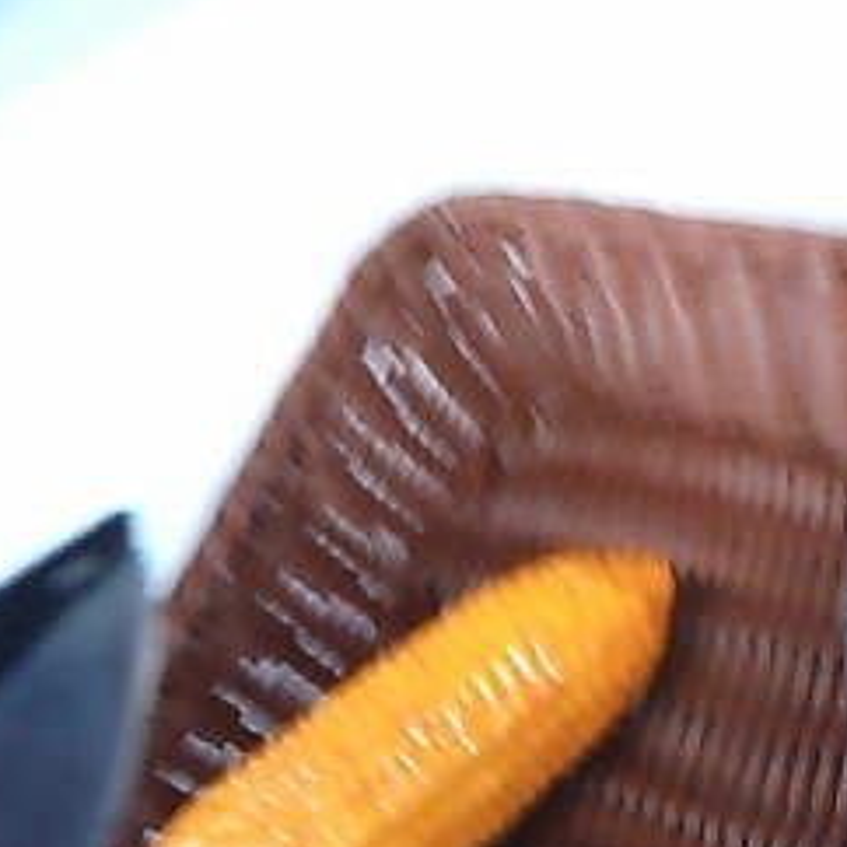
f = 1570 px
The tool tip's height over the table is 0.252 m.
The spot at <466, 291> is 0.051 m above the table.
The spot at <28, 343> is 0.000 m above the table.
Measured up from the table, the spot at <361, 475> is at 0.042 m.
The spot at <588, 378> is 0.023 m above the table.
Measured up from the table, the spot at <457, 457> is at 0.021 m.
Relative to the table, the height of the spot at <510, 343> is 0.034 m.
